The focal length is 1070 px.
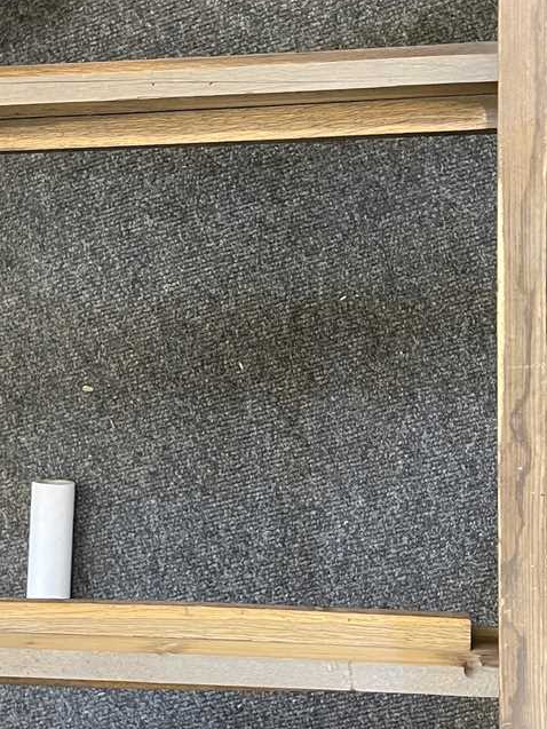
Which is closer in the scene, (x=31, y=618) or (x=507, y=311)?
(x=507, y=311)

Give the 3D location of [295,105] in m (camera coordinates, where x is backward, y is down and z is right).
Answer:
(-0.90, -0.22, 0.02)

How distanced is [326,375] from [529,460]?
2.26 feet

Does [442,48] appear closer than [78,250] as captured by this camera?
Yes

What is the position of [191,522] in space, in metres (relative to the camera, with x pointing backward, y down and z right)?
(-1.41, 0.21, -0.11)

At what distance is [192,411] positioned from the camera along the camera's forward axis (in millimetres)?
1411

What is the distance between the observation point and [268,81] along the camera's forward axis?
2.63 ft

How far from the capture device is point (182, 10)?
1.41m

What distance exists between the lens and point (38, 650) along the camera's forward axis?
83cm

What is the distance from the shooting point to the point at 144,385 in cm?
142

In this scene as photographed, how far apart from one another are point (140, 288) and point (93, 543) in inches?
13.6

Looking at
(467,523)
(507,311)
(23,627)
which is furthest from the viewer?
(467,523)

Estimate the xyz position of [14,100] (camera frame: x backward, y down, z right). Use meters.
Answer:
(-0.81, -0.20, -0.20)

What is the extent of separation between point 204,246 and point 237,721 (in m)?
0.62

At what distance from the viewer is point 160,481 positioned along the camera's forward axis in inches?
55.6

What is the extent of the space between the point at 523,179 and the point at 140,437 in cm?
82

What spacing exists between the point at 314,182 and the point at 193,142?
492mm

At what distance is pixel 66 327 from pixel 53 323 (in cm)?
2

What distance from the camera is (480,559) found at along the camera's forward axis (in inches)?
54.1

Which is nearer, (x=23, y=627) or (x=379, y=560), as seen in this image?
(x=23, y=627)

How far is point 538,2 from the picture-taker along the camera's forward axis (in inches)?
27.8

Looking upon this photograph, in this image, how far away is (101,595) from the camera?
1405 mm

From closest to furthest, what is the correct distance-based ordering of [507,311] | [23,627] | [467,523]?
1. [507,311]
2. [23,627]
3. [467,523]
